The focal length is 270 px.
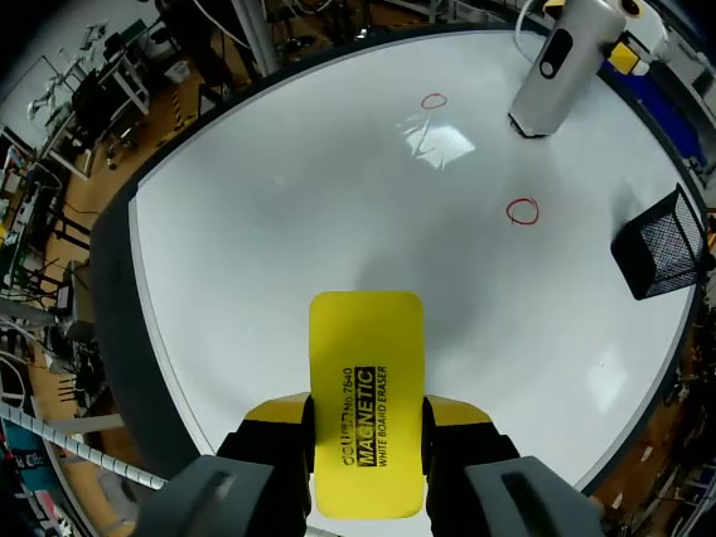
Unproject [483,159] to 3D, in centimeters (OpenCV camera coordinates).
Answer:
(11.8, -10.6, 21.8)

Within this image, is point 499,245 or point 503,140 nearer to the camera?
point 499,245

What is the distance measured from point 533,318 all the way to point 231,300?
0.807 ft

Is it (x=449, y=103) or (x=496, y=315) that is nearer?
(x=496, y=315)

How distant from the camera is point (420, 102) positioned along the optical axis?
247 mm

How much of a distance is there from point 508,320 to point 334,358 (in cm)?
14.7

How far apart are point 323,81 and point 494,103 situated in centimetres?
21.1

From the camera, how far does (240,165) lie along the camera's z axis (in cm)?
24.4

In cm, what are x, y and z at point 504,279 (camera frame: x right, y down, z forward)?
(11.4, 0.7, 18.5)

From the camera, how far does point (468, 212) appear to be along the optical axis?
0.204 m

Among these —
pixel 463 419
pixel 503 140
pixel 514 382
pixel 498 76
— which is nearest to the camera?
pixel 463 419

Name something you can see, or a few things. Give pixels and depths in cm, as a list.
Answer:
- eraser (366,348): 9.7 cm

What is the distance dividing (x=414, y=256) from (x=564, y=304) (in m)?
0.138

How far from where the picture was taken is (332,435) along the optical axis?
0.286ft

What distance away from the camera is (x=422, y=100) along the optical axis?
24.8 centimetres

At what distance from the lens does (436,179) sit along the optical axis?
0.707 feet

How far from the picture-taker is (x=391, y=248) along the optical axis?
201 millimetres

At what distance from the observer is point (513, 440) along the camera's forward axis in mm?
147
